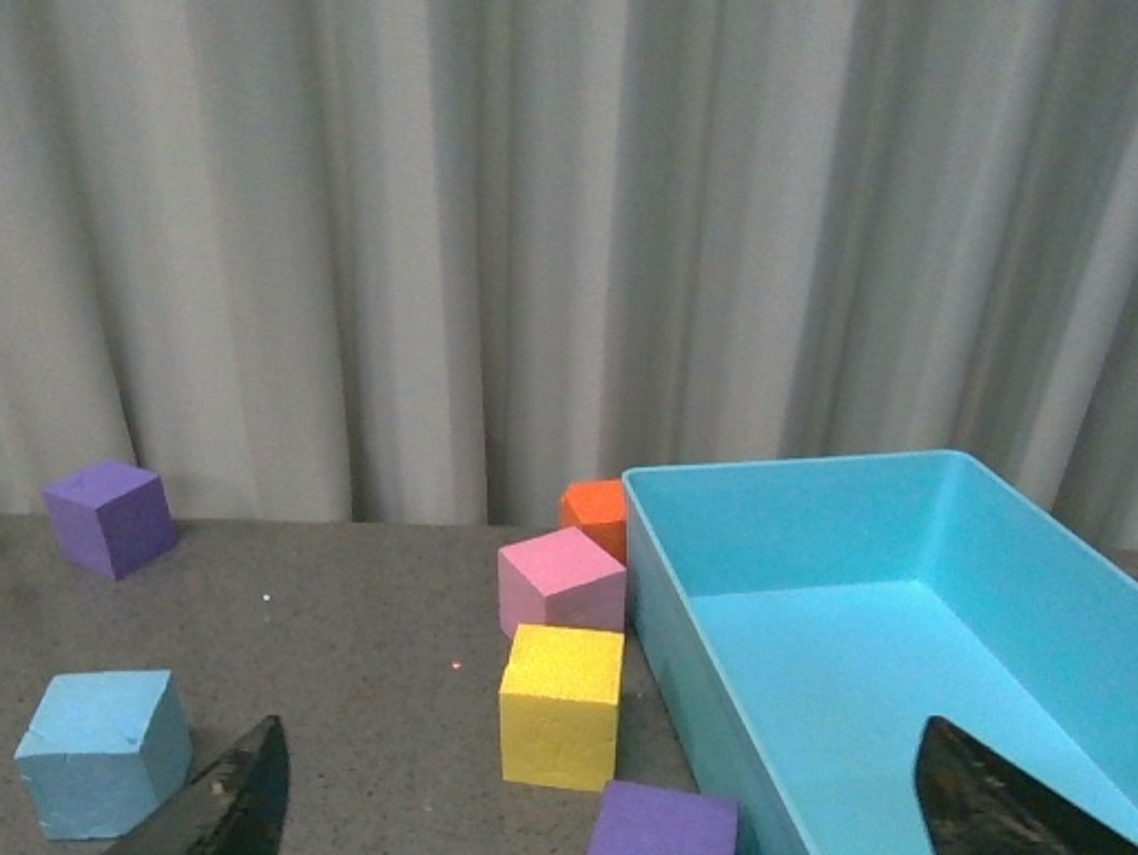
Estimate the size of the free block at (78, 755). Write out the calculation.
Physical size ≈ 8.7 cm
Endpoints: (16, 759), (191, 750)
Size in pixels = √((191 − 16)² + (759 − 750)²) = 175 px
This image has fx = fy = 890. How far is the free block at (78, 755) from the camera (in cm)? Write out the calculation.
Depth = focal length × physical size ÷ size in pixels = 890 × 8.7 ÷ 175 = 44.2 cm
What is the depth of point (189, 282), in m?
0.639
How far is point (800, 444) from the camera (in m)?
0.709
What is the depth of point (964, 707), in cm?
52.2
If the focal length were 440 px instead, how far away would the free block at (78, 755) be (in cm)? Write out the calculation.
Depth = focal length × physical size ÷ size in pixels = 440 × 8.7 ÷ 175 = 21.9 cm
